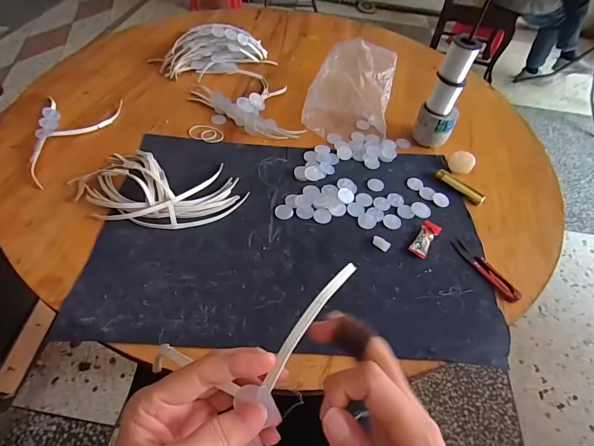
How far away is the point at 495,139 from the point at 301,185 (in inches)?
15.32

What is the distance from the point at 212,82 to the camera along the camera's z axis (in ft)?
2.304

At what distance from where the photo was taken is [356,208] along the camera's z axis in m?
0.518

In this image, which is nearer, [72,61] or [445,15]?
[72,61]

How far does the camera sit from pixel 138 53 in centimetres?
74.7

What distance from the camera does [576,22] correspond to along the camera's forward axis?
186.5cm

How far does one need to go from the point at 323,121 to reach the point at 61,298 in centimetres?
46.9

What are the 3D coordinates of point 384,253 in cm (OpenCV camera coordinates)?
(11.7, 4.0, 47.5)

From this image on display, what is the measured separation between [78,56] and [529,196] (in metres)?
0.884

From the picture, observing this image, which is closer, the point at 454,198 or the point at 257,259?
the point at 257,259

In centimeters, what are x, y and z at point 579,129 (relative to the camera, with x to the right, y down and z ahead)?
(146.3, -48.2, 184.7)

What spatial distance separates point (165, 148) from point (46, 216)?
0.192m

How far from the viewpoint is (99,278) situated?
0.421 m

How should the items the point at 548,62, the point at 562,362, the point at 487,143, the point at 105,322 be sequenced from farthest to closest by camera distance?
the point at 548,62 → the point at 562,362 → the point at 487,143 → the point at 105,322

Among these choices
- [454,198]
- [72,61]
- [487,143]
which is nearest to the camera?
[454,198]

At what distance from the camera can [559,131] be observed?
1.826 metres

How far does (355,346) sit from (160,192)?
35.1cm

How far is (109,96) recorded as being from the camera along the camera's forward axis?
0.639m

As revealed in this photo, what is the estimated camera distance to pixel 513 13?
1879mm

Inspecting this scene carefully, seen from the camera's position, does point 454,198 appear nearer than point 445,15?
Yes

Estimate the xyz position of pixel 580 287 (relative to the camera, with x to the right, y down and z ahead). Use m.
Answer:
(1.048, 0.237, 1.321)

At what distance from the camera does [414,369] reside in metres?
0.385

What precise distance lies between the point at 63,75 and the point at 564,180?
6.375 ft
